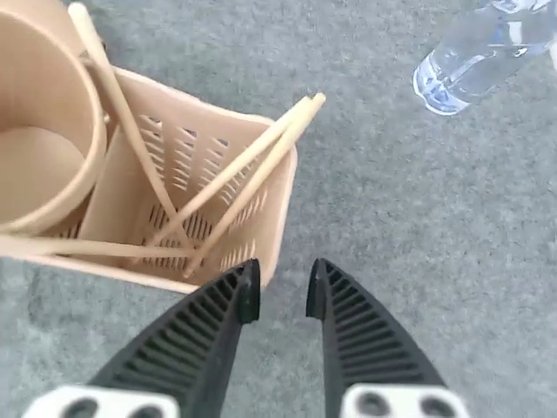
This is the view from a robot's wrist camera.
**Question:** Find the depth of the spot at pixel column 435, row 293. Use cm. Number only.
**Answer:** 33.3

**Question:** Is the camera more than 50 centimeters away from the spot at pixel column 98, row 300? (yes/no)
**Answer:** no

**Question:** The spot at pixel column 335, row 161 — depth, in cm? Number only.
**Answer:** 34.7

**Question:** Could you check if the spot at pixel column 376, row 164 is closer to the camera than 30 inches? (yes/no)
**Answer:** yes

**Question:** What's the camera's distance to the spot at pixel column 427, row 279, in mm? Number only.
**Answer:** 335

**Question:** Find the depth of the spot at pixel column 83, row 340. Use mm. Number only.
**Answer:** 269

